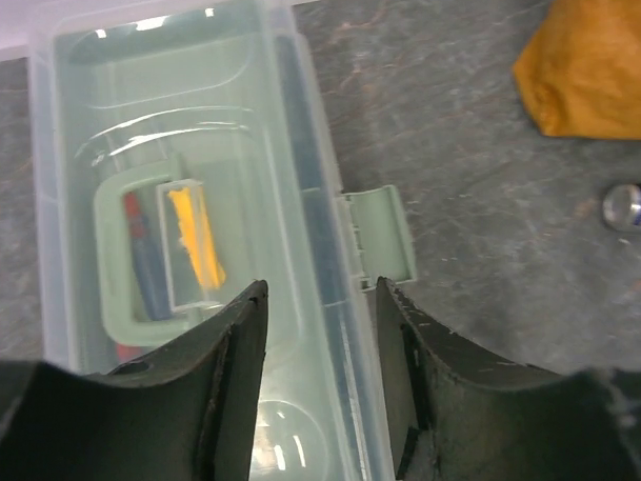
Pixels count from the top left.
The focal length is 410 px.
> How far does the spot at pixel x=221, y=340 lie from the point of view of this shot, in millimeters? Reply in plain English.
The distance between the lens and the spot at pixel x=221, y=340 is 92 millimeters.
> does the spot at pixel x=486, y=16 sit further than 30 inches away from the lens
nope
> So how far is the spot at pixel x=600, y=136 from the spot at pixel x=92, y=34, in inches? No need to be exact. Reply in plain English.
The spot at pixel x=600, y=136 and the spot at pixel x=92, y=34 sit about 19 inches from each other.
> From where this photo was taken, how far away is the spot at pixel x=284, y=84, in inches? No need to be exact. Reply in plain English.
Measured from the camera, the spot at pixel x=284, y=84 is 11 inches away.
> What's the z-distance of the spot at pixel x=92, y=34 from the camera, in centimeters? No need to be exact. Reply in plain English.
The spot at pixel x=92, y=34 lies at roughly 29 centimeters from the camera.
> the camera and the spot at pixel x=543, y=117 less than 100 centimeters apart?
yep
